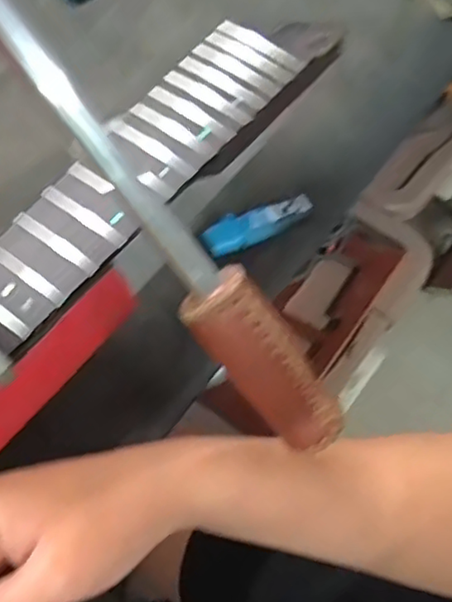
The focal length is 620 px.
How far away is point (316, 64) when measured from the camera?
1.380 ft

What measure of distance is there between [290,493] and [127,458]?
0.300 feet

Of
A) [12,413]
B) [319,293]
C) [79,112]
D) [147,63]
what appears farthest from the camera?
[319,293]

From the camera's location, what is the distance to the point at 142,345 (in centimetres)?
41.4

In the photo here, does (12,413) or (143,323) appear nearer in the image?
(12,413)

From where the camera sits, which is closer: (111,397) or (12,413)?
(12,413)

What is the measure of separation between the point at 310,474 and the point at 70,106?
220mm

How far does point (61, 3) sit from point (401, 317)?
1.028m

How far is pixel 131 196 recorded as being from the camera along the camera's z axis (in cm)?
27.0

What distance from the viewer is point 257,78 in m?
0.404

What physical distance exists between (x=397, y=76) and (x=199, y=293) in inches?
14.47

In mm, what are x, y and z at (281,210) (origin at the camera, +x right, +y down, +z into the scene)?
(39, -64, 463)

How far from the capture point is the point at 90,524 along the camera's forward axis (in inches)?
11.27

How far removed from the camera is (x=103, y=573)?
280mm

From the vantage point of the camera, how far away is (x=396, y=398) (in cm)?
142.8

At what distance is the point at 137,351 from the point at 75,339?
66 mm

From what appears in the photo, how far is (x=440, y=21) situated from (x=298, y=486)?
0.454m

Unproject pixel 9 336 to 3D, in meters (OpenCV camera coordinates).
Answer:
(-0.112, 0.019, 0.312)

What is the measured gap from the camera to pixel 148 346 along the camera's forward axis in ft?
1.357

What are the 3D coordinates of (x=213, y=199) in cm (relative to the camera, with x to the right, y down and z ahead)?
(-1.0, -7.3, 46.7)

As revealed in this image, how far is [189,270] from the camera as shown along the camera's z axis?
284mm

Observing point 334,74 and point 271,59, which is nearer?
point 271,59

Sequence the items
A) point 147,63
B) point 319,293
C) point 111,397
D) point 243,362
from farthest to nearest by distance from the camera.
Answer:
point 319,293 > point 147,63 > point 111,397 > point 243,362
